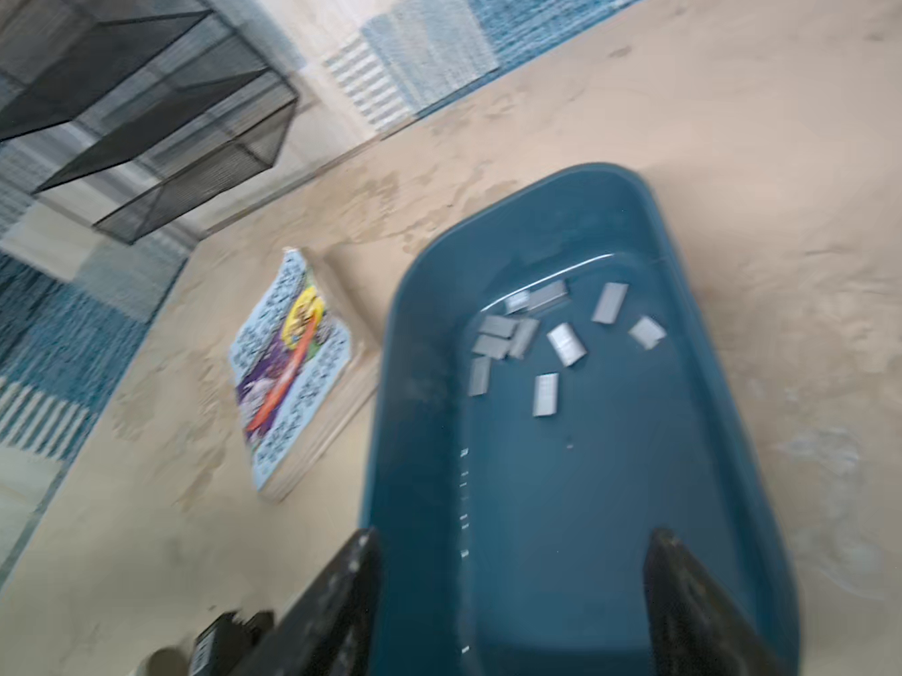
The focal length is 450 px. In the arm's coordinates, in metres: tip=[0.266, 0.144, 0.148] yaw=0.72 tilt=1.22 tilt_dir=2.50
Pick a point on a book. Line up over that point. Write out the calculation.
Book: at (287, 366)
Going straight down, the gripper lands at: (670, 630)
Gap right in the picture ≈ -0.272 m
Gap up in the picture ≈ 0.187 m
Picture right, in the arm's axes = (cos(yaw), sin(yaw)) = (cos(0.72), sin(0.72)) = (0.752, 0.659)
Picture up, in the arm's axes = (-sin(yaw), cos(yaw)) = (-0.659, 0.752)
Move = gap right · picture right + gap up · picture up = -0.272 · (0.752, 0.659) + 0.187 · (-0.659, 0.752) = (-0.328, -0.039) m
Target = tip + move = (0.266, 0.144) + (-0.328, -0.039) = (-0.062, 0.105) m
Length of the move = √((-0.328)² + (-0.039)²) = 0.330 m
Lined up before the move (within 0.02 m)? 0.330 ≥ 0.02, so no
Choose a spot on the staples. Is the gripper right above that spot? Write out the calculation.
Staples: at (569, 346)
Going straight down, the gripper lands at: (670, 630)
Gap right in the picture ≈ -0.026 m
Gap up in the picture ≈ 0.132 m
Picture right, in the arm's axes = (cos(yaw), sin(yaw)) = (cos(0.72), sin(0.72)) = (0.752, 0.659)
Picture up, in the arm's axes = (-sin(yaw), cos(yaw)) = (-0.659, 0.752)
Move = gap right · picture right + gap up · picture up = -0.026 · (0.752, 0.659) + 0.132 · (-0.659, 0.752) = (-0.107, 0.082) m
Target = tip + move = (0.266, 0.144) + (-0.107, 0.082) = (0.159, 0.226) m
Length of the move = √((-0.107)² + 0.082²) = 0.135 m
Lined up (within 0.02 m)? 0.135 ≥ 0.02, so no
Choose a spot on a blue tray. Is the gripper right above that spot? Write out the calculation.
Blue tray: at (413, 394)
Going straight down, the gripper lands at: (670, 630)
Gap right in the picture ≈ -0.112 m
Gap up in the picture ≈ 0.109 m
Picture right, in the arm's axes = (cos(yaw), sin(yaw)) = (cos(0.72), sin(0.72)) = (0.752, 0.659)
Picture up, in the arm's axes = (-sin(yaw), cos(yaw)) = (-0.659, 0.752)
Move = gap right · picture right + gap up · picture up = -0.112 · (0.752, 0.659) + 0.109 · (-0.659, 0.752) = (-0.156, 0.008) m
Target = tip + move = (0.266, 0.144) + (-0.156, 0.008) = (0.110, 0.152) m
Length of the move = √((-0.156)² + 0.008²) = 0.156 m
Lined up (within 0.02 m)? 0.156 ≥ 0.02, so no
